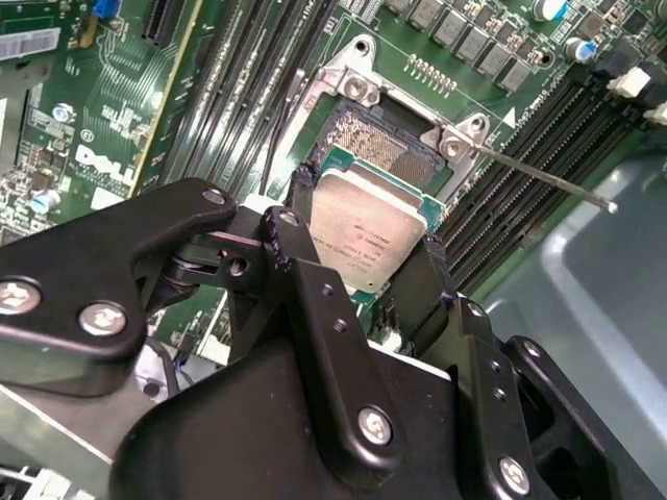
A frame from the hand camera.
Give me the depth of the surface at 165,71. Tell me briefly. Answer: The z-distance from the camera to the surface at 165,71 is 6.3 in.
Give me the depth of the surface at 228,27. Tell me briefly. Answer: The z-distance from the camera to the surface at 228,27 is 5.8 in.
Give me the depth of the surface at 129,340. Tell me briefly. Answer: The z-distance from the camera to the surface at 129,340 is 2.4 in.
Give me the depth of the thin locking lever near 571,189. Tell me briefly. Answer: The z-distance from the camera to the thin locking lever near 571,189 is 4.6 in.
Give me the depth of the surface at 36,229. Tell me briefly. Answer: The z-distance from the camera to the surface at 36,229 is 7.8 in.
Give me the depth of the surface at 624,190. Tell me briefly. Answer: The z-distance from the camera to the surface at 624,190 is 6.8 in.
